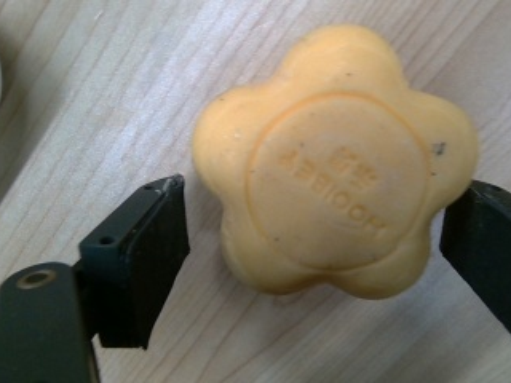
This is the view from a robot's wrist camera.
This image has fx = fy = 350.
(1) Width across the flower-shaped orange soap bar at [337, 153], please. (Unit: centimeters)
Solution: 5.3 centimeters
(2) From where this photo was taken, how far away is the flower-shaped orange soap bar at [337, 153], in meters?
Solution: 0.063 meters
